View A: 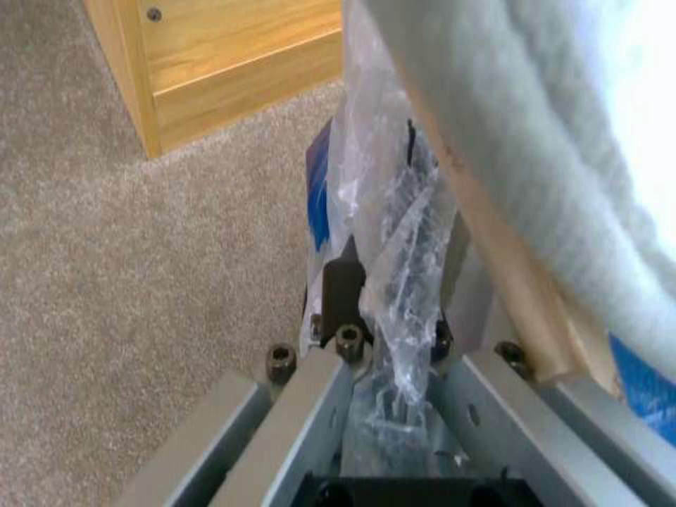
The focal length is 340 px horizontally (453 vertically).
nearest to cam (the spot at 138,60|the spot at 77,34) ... the spot at 138,60
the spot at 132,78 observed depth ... 323 millimetres
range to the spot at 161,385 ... 359 millimetres
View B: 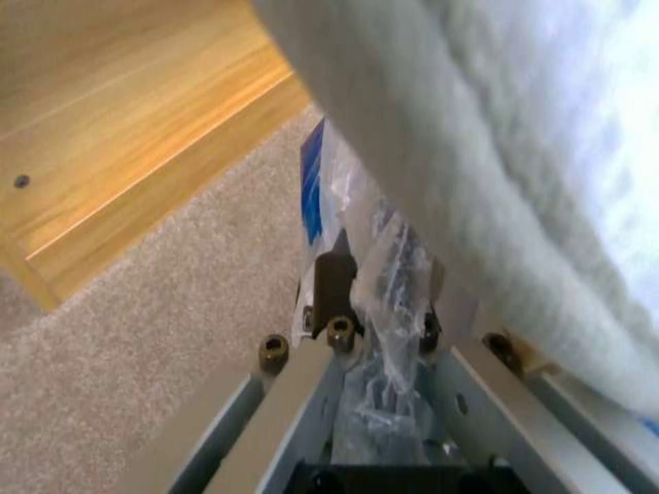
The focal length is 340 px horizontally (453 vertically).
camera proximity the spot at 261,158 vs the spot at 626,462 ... the spot at 626,462
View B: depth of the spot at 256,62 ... 539 millimetres
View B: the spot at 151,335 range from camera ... 426 millimetres
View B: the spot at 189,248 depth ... 485 millimetres
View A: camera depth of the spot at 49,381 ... 330 millimetres
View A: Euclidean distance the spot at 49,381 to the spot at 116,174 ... 179 millimetres
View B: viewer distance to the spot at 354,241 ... 120 millimetres
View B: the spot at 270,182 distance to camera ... 569 millimetres
